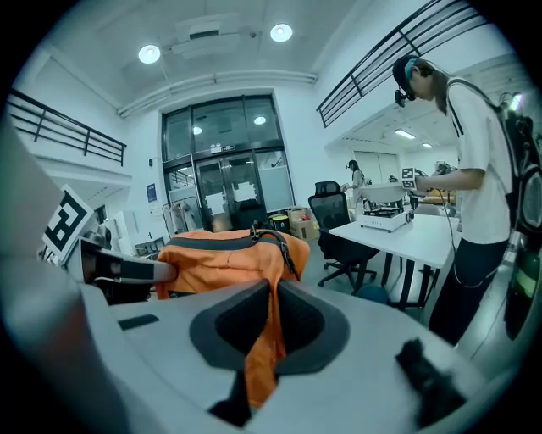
- How far into the scene is the point at (326, 132), counting from the camera? Roughly is fine.
- 3.1 m
- Give me the depth of the point at (212, 180). Roughly is fine.
- 3.1 m
- Range to the point at (249, 101)? Roughly is fine.
- 3.2 m
- Distance between the point at (212, 180) and the point at (326, 132) please
Roughly is fine.
- 3.5 m
